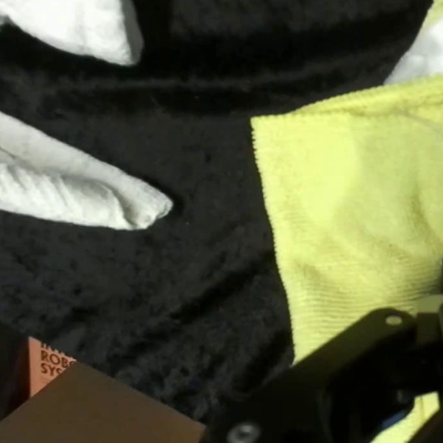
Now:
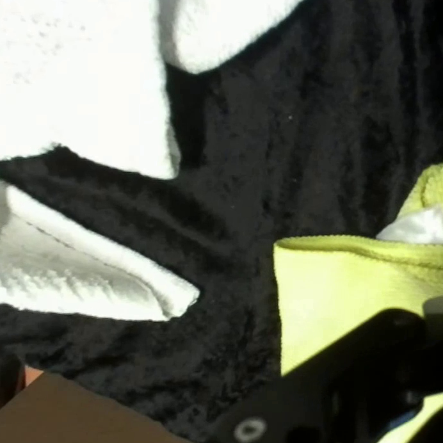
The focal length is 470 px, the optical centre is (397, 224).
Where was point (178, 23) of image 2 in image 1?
out of view
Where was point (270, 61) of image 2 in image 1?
out of view
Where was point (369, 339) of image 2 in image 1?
on the gripper
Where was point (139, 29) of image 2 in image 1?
out of view
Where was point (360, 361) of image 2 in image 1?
on the gripper
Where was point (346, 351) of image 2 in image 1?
on the gripper
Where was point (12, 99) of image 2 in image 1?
out of view
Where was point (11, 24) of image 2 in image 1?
out of view
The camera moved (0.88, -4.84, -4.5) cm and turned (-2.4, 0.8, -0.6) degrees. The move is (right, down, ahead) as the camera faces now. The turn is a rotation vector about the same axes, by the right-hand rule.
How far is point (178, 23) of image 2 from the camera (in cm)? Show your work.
In image 1: out of view, so can't triangulate
Estimated depth ~ 16.3 cm
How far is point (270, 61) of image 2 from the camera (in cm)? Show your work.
In image 1: out of view, so can't triangulate
Estimated depth ~ 18.4 cm
